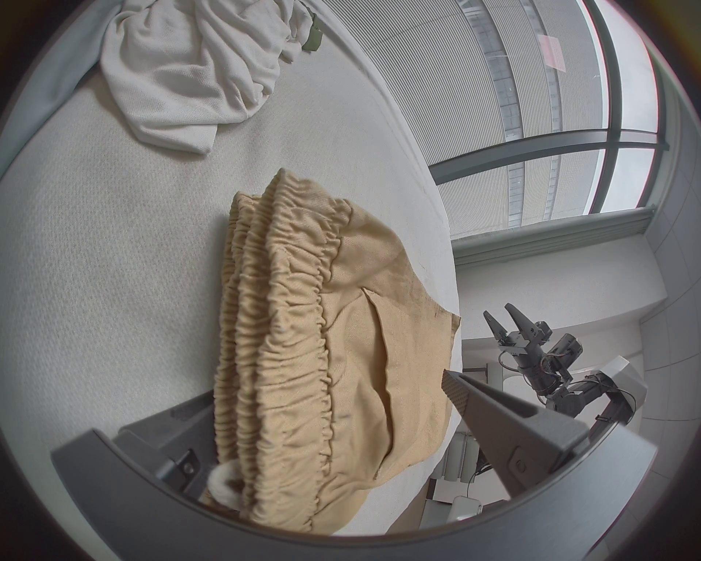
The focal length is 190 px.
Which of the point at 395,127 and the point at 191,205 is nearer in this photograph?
the point at 191,205

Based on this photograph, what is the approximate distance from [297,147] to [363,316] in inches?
5.16

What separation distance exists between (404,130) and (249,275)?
29.84 inches

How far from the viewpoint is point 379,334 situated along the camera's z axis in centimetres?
11.4

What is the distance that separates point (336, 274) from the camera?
0.268ft

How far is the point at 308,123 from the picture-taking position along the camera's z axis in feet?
0.447

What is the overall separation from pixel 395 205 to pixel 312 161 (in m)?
0.174

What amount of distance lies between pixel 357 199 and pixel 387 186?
0.354ft

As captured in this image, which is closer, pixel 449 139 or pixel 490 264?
pixel 449 139

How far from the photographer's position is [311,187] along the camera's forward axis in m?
0.065

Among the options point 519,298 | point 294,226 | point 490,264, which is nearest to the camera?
point 294,226

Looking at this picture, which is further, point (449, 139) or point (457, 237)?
point (457, 237)

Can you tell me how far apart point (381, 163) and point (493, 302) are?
1947 mm

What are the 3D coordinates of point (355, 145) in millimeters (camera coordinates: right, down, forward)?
(7, -164, 200)

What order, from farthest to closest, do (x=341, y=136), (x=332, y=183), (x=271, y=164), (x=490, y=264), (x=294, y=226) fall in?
(x=490, y=264) > (x=341, y=136) > (x=332, y=183) > (x=271, y=164) > (x=294, y=226)

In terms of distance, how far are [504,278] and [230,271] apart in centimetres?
221.9

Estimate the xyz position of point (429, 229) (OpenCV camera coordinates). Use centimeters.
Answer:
(21.2, -13.5, 47.3)

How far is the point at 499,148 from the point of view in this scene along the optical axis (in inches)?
35.23

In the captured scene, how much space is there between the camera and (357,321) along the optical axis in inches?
3.94

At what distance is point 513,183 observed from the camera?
3.334 feet

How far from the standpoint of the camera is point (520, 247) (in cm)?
140.9

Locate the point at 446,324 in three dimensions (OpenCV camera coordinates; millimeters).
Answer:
(197, 89, 356)

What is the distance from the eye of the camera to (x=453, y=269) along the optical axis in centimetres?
90.2
